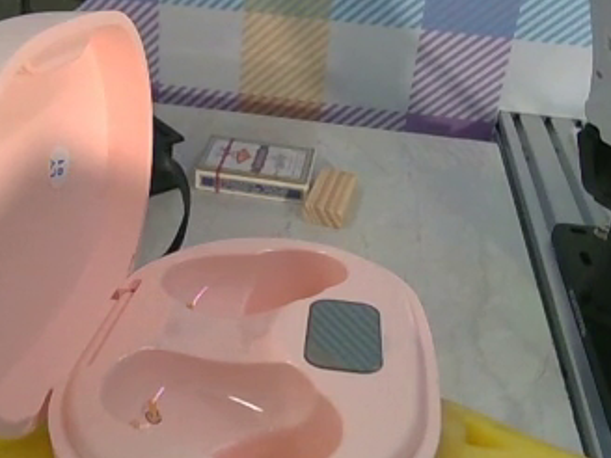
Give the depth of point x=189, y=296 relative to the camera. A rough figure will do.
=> about 0.09 meters
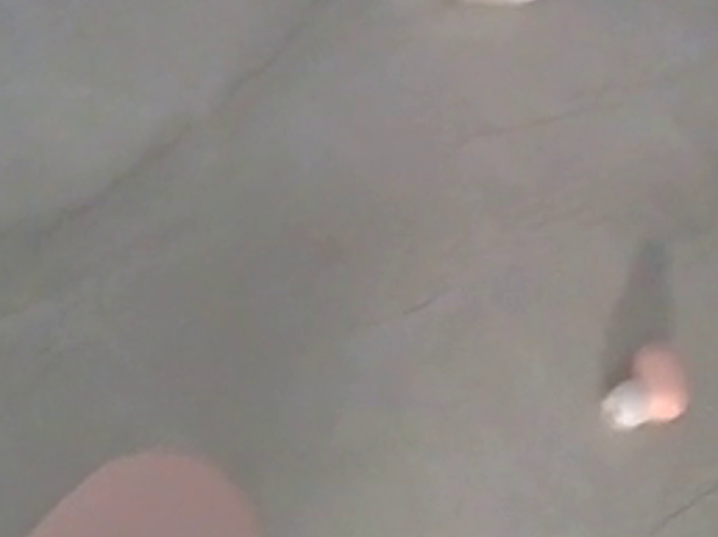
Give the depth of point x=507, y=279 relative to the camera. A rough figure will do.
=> about 0.31 meters
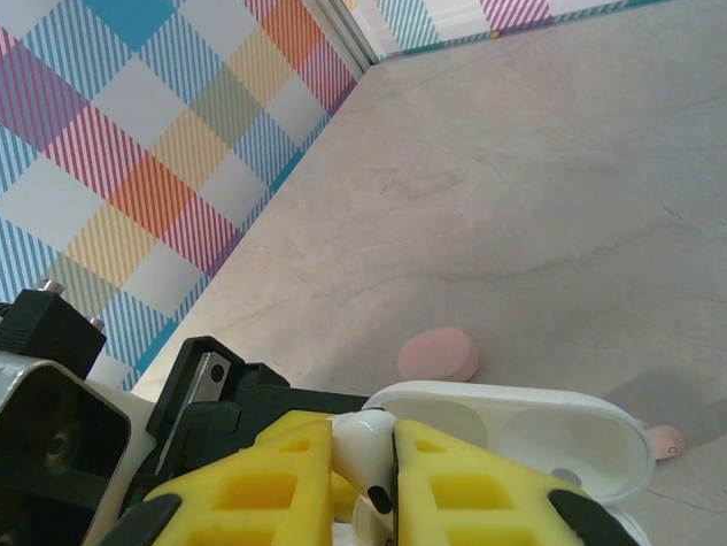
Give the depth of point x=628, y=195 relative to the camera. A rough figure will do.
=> about 0.35 meters
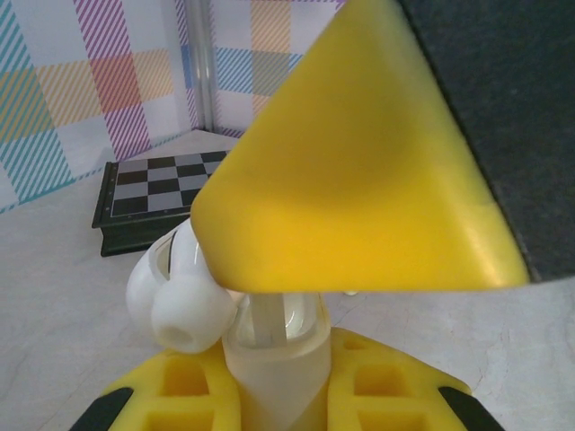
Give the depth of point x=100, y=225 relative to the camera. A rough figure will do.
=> about 0.38 meters
